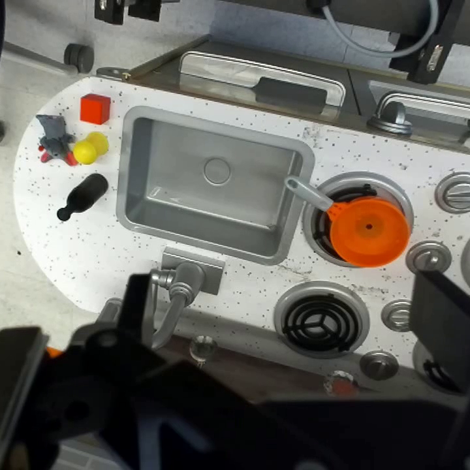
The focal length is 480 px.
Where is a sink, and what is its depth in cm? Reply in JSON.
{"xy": [217, 171], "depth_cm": 70.0}
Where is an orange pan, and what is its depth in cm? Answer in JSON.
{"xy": [369, 231], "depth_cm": 59.3}
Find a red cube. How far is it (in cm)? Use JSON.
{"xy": [96, 109], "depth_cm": 59.8}
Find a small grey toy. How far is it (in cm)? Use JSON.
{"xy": [53, 139], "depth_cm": 63.1}
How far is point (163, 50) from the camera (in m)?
1.108
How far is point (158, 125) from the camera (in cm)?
68.3
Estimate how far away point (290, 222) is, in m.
0.644
